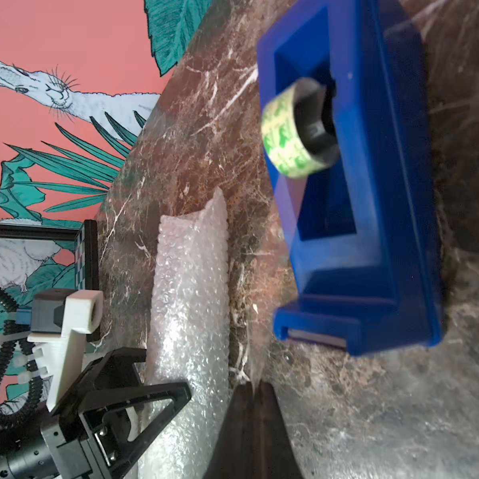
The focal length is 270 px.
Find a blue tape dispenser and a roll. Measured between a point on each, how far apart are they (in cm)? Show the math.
Blue tape dispenser: at (380, 206), depth ≈ 10.3 cm
Roll: at (287, 133), depth ≈ 10.9 cm
Gap in the image plane ≈ 4.5 cm
Depth gap = 10.9 - 10.3 = 0.6 cm
Distance = sqrt(gap in the image plane^2 + depth gap^2) = sqrt(4.5^2 + 0.6^2) = 4.5 cm
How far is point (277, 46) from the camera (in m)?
0.130
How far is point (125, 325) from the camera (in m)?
0.488
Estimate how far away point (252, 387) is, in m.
0.231
